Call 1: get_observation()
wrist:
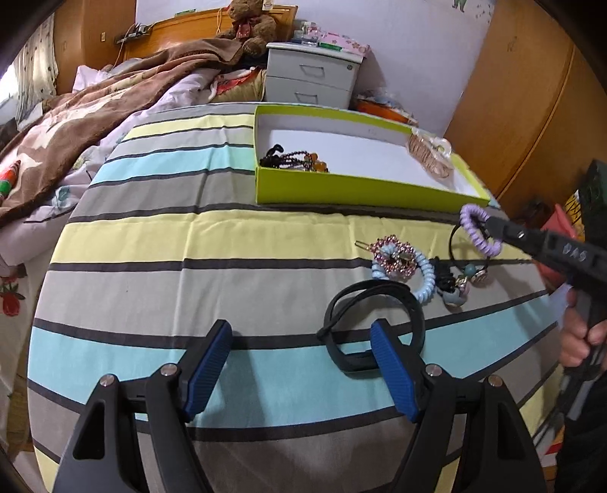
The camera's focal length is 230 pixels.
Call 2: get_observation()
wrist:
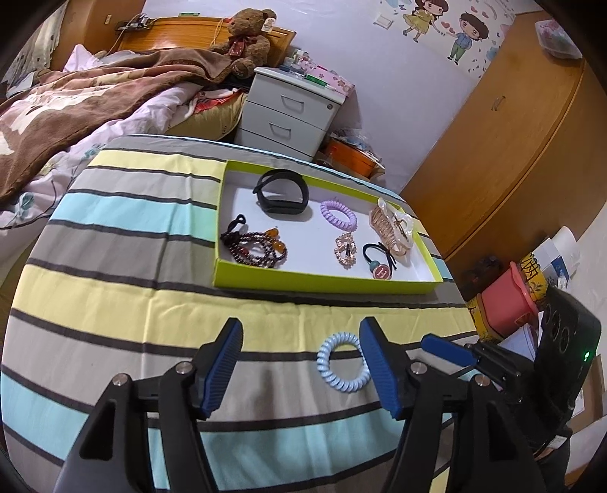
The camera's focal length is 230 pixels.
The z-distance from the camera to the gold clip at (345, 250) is 268 mm.
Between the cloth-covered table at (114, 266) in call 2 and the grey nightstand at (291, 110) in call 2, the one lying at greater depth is the grey nightstand.
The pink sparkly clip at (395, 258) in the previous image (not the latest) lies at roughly 155 mm from the camera.
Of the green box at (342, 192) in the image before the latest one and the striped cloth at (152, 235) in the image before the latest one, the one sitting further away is the green box.
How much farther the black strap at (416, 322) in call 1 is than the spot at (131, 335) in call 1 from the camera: 28 mm.
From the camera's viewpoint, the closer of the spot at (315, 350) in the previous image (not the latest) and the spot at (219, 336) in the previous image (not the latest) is the spot at (219, 336) in the previous image (not the latest).
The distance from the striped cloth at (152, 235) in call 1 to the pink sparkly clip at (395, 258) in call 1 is 178 mm.
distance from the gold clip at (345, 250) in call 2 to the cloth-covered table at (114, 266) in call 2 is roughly 239 mm
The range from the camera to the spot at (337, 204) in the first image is 194 mm.
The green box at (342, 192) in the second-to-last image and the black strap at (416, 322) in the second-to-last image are 114 mm apart.
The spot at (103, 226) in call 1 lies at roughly 145 mm from the camera.
